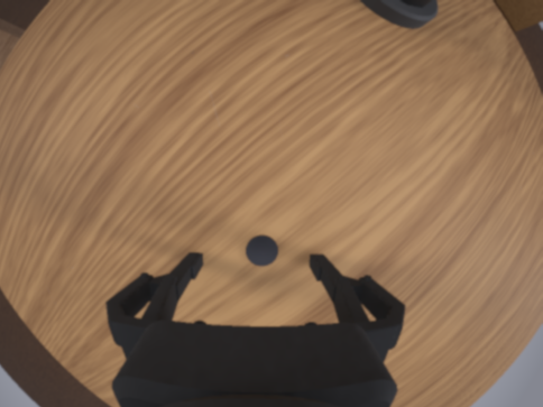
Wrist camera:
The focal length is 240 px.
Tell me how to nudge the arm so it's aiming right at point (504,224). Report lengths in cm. Right: 29 cm, then up: 2 cm
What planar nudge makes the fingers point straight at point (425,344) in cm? Right: 19 cm, then down: 12 cm
